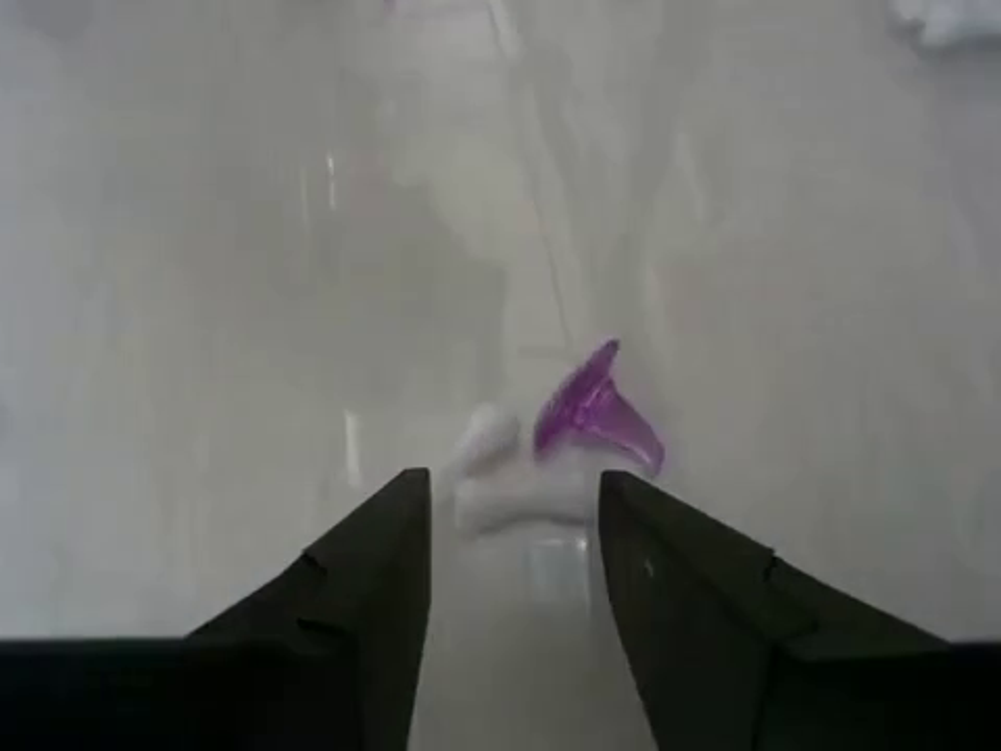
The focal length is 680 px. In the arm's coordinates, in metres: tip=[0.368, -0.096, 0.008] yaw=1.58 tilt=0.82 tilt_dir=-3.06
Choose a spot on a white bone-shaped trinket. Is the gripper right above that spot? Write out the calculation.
White bone-shaped trinket: pixel (497, 495)
Spot straight below the gripper: (519, 516)
Gap right in the image ≈ -0.004 m
Gap up in the image ≈ 0.004 m
Image right, in the arm's axes = (cos(yaw), sin(yaw)) = (cos(1.58), sin(1.58)) = (-0.009, 1.000)
Image up, in the arm's axes = (-sin(yaw), cos(yaw)) = (-1.000, -0.009)
Move = gap right × image right + gap up × image up = -0.004 × (-0.009, 1.000) + 0.004 × (-1.000, -0.009) = (-0.004, -0.004) m
Goal = tip + move = (0.368, -0.096) + (-0.004, -0.004) = (0.364, -0.100) m
Distance to move = √((-0.004)² + (-0.004)²) = 0.006 m
Lined up (within 0.02 m)? 0.006 < 0.02, so yes
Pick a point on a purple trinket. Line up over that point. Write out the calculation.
Purple trinket: pixel (597, 409)
Spot straight below the gripper: (519, 516)
Gap right in the image ≈ 0.015 m
Gap up in the image ≈ 0.019 m
Image right, in the arm's axes = (cos(yaw), sin(yaw)) = (cos(1.58), sin(1.58)) = (-0.009, 1.000)
Image up, in the arm's axes = (-sin(yaw), cos(yaw)) = (-1.000, -0.009)
Move = gap right × image right + gap up × image up = 0.015 × (-0.009, 1.000) + 0.019 × (-1.000, -0.009) = (-0.019, 0.015) m
Goal = tip + move = (0.368, -0.096) + (-0.019, 0.015) = (0.349, -0.081) m
Distance to move = √((-0.019)² + 0.015²) = 0.024 m
Lined up already (within 0.02 m)? 0.024 ≥ 0.02, so no
